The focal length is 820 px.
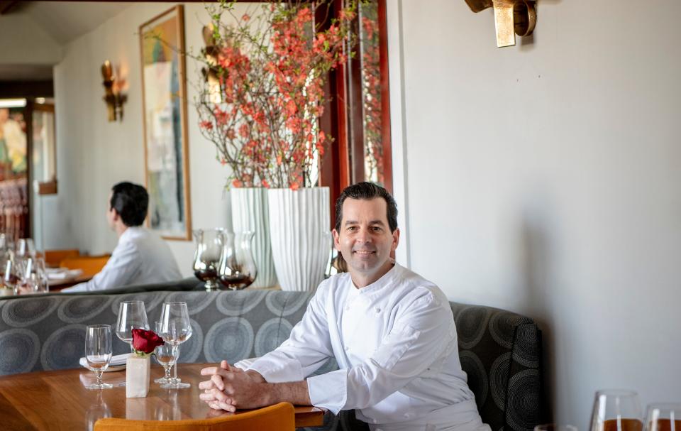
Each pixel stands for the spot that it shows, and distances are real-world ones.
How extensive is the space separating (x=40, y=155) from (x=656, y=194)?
10526 millimetres

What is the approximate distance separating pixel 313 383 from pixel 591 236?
88 centimetres

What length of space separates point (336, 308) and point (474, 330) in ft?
1.51

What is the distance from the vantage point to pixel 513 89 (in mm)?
2621

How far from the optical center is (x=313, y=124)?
3.72 m

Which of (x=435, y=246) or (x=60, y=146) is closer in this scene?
(x=435, y=246)

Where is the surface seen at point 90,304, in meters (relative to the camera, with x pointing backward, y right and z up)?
(-3.31, -1.02, -0.36)

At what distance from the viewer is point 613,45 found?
7.11ft

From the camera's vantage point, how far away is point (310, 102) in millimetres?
3713

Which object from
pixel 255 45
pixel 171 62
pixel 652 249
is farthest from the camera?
pixel 171 62

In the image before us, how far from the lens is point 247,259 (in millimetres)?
3619

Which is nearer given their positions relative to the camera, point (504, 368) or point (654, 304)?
point (654, 304)

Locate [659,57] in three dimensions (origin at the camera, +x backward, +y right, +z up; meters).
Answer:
(-2.02, 0.79, 0.39)

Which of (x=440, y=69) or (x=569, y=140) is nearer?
(x=569, y=140)

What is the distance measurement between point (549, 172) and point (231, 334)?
4.88 feet

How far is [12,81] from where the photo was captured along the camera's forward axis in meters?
11.2

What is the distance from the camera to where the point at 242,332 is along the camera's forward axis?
3289mm

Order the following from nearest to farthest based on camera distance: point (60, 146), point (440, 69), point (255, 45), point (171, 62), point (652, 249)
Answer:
1. point (652, 249)
2. point (440, 69)
3. point (255, 45)
4. point (171, 62)
5. point (60, 146)

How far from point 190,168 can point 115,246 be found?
218 centimetres

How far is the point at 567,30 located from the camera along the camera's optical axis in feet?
7.70

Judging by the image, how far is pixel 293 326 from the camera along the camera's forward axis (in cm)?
324

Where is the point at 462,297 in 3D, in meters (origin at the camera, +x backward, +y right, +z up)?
(-3.00, 0.45, -0.30)

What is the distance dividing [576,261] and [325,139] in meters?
2.10
